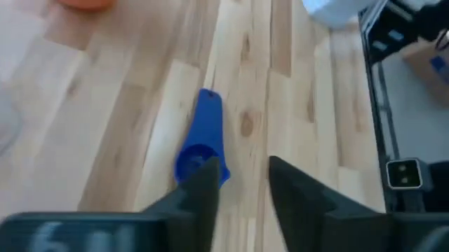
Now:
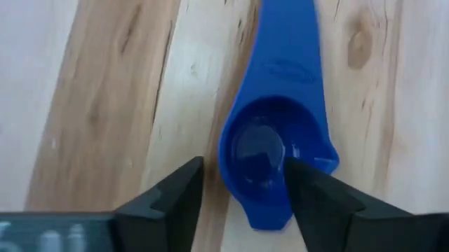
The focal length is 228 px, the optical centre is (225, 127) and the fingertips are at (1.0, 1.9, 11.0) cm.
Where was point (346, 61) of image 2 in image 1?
[240, 133]
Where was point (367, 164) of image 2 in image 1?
[253, 181]
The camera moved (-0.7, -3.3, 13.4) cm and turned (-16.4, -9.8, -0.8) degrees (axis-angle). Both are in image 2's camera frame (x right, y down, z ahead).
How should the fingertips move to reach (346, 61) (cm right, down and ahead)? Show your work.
In image 1: (240, 133)
Lens distortion: small
With the camera's turn undone = (240, 133) rotated by (16.4, 9.8, 0.8) degrees = (282, 66)
Disparity in x = 282 − 346 = -64 px
Pixels from centre = 282 − 225 = 57 px
Depth = (focal length × move right − pixels from centre × move ahead) ÷ disparity = (228 × (-0.7) − 57 × 13.4) ÷ (-64) = (-159.6 − 763.8) ÷ (-64) = -923.4 ÷ (-64) = 14.4 cm
Right of the camera = (x − centre x) × depth ÷ focal length = (346 − 225) × 14.4 ÷ 228 = 7.6 cm
Down from the camera = (y − centre y) × depth ÷ focal length = (61 − 127) × 14.4 ÷ 228 = -4.2 cm
Offset = (right, down, depth) − fingertips = (7.6, -4.2, 14.4) − (1.0, 1.9, 11.0) = (6.6, -6.1, 3.4) cm
Would the fingertips close on that exact spot? no
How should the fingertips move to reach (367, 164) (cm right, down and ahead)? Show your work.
In image 1: (253, 181)
Lens distortion: small
With the camera's turn undone = (253, 181) rotated by (16.4, 9.8, 0.8) degrees = (292, 116)
Disparity in x = 292 − 367 = -75 px
Pixels from centre = 292 − 225 = 67 px
Depth = (focal length × move right − pixels from centre × move ahead) ÷ disparity = (228 × (-0.7) − 67 × 13.4) ÷ (-75) = (-159.6 − 897.8) ÷ (-75) = -1057.4 ÷ (-75) = 14.1 cm
Right of the camera = (x − centre x) × depth ÷ focal length = (367 − 225) × 14.1 ÷ 228 = 8.8 cm
Down from the camera = (y − centre y) × depth ÷ focal length = (164 − 127) × 14.1 ÷ 228 = 2.3 cm
Offset = (right, down, depth) − fingertips = (8.8, 2.3, 14.1) − (1.0, 1.9, 11.0) = (7.8, 0.4, 3.1) cm
Would the fingertips close on that exact spot? no
